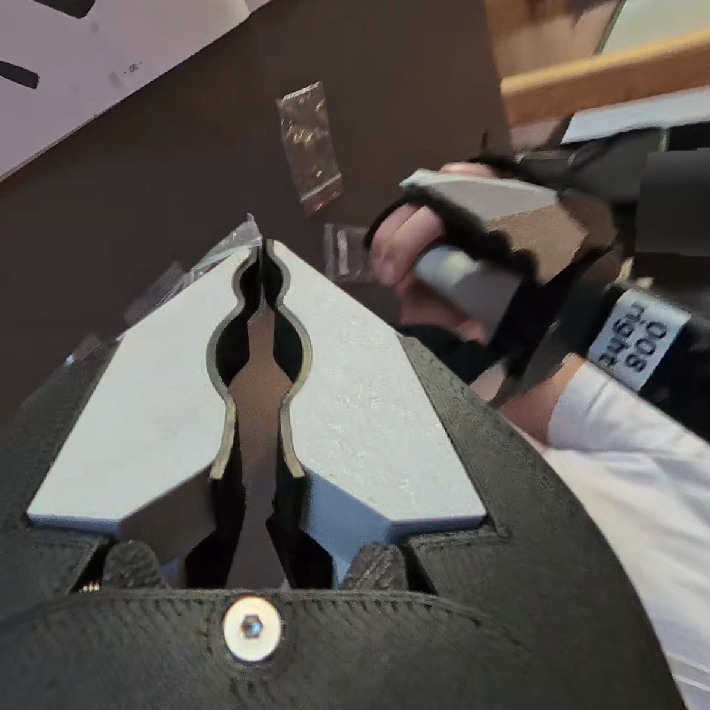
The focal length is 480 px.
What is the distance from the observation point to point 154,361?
8.6 centimetres

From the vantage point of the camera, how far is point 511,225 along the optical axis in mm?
164

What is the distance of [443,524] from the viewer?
0.232 feet

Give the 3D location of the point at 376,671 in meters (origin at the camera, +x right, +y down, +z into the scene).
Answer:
(0.001, 0.030, 0.053)

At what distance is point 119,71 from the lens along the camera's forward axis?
17.7 centimetres

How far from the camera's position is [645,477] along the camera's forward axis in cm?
38.2

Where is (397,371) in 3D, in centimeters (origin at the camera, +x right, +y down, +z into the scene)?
(0.6, 0.2, 9.2)

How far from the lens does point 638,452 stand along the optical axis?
1.302 feet

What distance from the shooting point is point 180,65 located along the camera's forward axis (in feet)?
0.69

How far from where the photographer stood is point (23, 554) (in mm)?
58

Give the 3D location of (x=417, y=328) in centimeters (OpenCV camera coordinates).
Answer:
(2.7, -1.6, 24.9)

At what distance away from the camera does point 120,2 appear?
16.9 centimetres

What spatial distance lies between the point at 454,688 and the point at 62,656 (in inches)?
1.51
